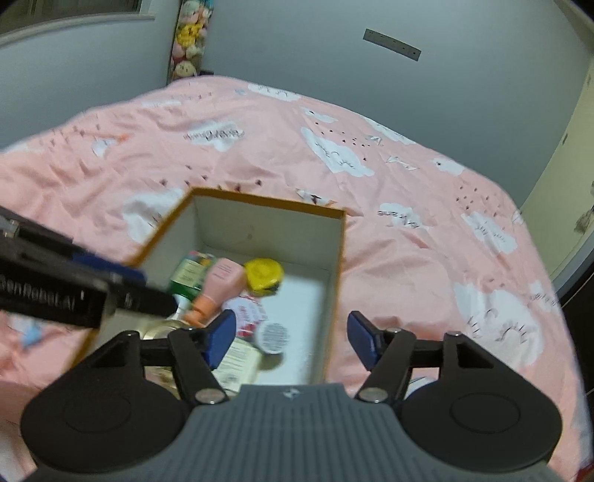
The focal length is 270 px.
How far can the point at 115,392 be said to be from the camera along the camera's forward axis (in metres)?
0.051

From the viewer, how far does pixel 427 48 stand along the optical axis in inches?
55.73

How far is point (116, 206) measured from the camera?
1.290 feet

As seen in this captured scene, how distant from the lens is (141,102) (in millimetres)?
747

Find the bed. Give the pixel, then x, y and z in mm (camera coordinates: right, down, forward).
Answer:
(408,259), at (166, 15, 379)

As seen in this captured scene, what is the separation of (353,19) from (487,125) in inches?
50.20

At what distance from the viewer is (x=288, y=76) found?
1.811 m

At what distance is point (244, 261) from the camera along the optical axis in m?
0.413

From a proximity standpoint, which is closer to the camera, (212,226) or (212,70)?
(212,226)

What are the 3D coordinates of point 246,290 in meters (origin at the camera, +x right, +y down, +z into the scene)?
(-0.064, 0.056, 0.377)

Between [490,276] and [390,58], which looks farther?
[390,58]

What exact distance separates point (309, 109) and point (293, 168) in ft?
1.891

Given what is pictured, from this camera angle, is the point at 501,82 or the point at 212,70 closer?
the point at 501,82

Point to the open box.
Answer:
(336, 259)

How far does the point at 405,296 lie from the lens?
33.9 cm

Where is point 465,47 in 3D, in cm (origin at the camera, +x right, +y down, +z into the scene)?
(123.5, -144.9, 130.3)

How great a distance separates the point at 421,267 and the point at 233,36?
2204 mm

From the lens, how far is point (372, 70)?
164.4 cm

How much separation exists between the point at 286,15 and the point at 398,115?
113.4 cm
